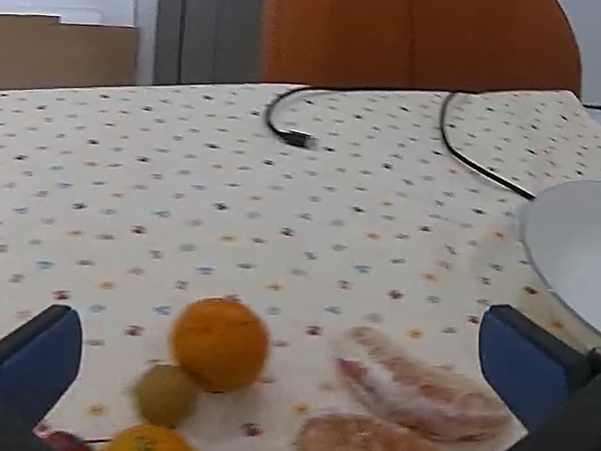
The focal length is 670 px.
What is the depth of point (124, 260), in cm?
35.5
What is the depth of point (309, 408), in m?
0.276
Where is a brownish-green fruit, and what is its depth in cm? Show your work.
Location: (168, 392)
Endpoints: (134, 387), (196, 404)
Size in pixels = sqrt((196 - 134)^2 + (404 - 387)^2) = 64 px
Physical size ≈ 2.6 cm
Distance from the camera = focal length * physical size / size in pixels = 670 * 2.6 / 64 = 27.2 cm
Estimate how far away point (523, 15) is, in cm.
82.3
